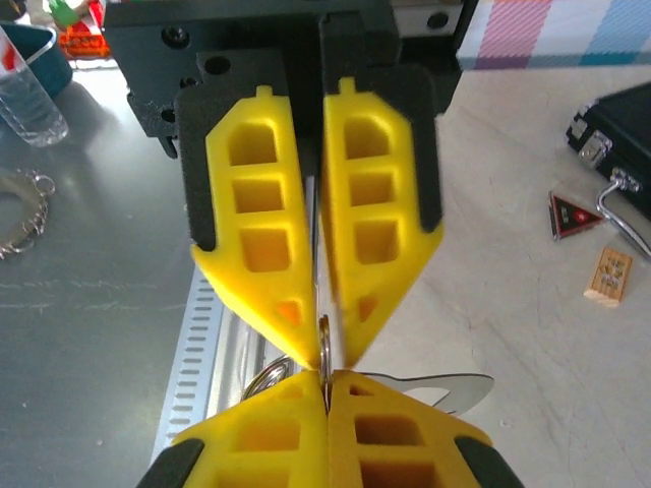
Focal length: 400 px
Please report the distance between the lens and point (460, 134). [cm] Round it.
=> 54
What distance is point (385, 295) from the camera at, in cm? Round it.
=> 9
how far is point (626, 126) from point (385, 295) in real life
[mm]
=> 502
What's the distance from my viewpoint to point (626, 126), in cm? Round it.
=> 44
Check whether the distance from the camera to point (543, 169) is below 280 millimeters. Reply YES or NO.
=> NO.
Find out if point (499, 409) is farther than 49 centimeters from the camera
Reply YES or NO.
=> NO.
